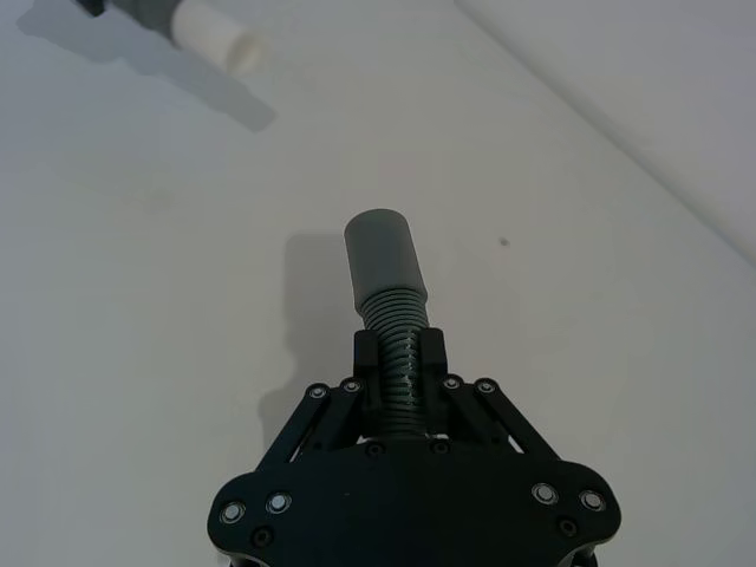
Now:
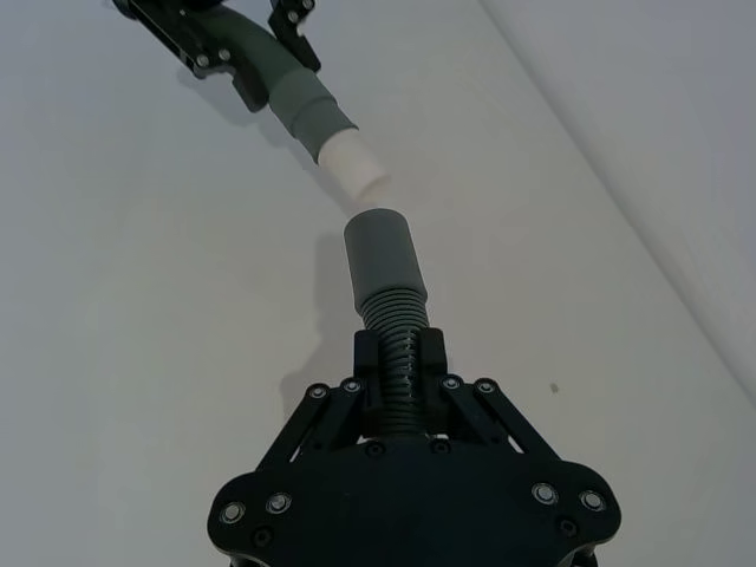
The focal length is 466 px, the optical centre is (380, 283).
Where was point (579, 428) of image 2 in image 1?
[528, 268]
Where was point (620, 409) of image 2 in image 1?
[564, 243]
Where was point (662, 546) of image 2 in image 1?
[631, 353]
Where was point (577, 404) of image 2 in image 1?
[520, 248]
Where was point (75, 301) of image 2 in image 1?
out of view
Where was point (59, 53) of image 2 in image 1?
out of view
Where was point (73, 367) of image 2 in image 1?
out of view
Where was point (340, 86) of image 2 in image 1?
out of view
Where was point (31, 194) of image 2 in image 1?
out of view
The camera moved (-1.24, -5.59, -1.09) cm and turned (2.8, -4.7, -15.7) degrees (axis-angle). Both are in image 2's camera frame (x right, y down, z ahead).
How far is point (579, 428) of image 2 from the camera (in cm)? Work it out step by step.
Match in image 1: (528, 268)
Lens distortion: small
Corrected for the turn = (528, 268) rotated by (-2.8, 4.7, 15.7) degrees = (566, 338)
Disparity in y = 338 - 428 = -90 px
Pixels from centre = 338 - 283 = 55 px
Depth = (focal length · move down - pixels from centre · move ahead) / disparity = (466 · (-5.59) - 55 · (-1.09)) / (-90) = (-2604.94 - (-59.95)) / (-90) = -2544.99 / (-90) = 28.3 cm
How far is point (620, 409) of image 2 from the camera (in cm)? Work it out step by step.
Match in image 1: (564, 243)
Lens distortion: small
Corrected for the turn = (564, 243) rotated by (-2.8, 4.7, 15.7) degrees = (610, 323)
Disparity in y = 323 - 409 = -86 px
Pixels from centre = 323 - 283 = 40 px
Depth = (focal length · move down - pixels from centre · move ahead) / disparity = (466 · (-5.59) - 40 · (-1.09)) / (-86) = (-2604.94 - (-43.6)) / (-86) = -2561.34 / (-86) = 29.8 cm
